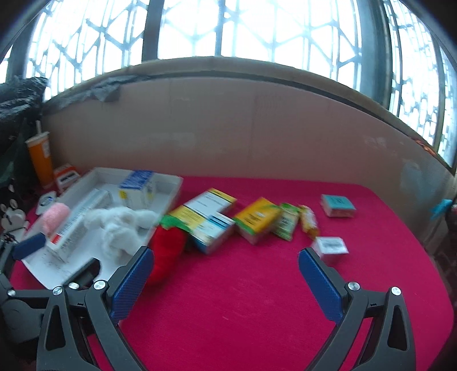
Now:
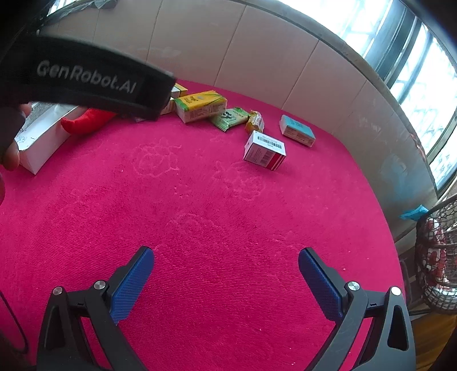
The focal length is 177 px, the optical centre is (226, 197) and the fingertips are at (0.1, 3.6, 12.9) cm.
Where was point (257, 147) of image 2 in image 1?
[327, 256]
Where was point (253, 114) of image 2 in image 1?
[302, 209]
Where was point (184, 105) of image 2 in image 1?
[249, 228]
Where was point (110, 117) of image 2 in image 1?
[178, 255]
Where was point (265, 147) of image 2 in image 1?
[332, 253]
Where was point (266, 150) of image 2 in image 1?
[333, 254]
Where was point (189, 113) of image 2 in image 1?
[256, 235]
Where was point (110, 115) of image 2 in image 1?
[176, 254]
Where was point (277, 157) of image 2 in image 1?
[342, 256]
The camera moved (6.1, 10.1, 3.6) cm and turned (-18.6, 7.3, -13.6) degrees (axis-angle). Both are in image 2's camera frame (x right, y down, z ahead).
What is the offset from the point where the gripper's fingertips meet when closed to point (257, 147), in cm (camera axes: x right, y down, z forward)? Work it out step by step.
In image 1: (327, 256)
Lens distortion: too large to triangulate
Depth ≈ 21.9 cm
Right of the camera ≈ 4.1 cm
Down from the camera ≈ -6.4 cm
Offset = (right, down, depth) - fingertips = (4.1, -6.4, 21.9) - (0.1, 3.6, 12.9) = (4.0, -10.0, 9.0) cm
Would closing now pinch that exact spot? no
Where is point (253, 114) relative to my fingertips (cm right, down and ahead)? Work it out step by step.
In image 1: (302, 209)
Lens distortion: too large to triangulate
Depth ≈ 30.0 cm
Right of the camera ≈ 5.2 cm
Down from the camera ≈ -15.5 cm
Offset = (right, down, depth) - fingertips = (5.2, -15.5, 30.0) - (0.1, 3.6, 12.9) = (5.1, -19.1, 17.1) cm
Would closing now pinch that exact spot? no
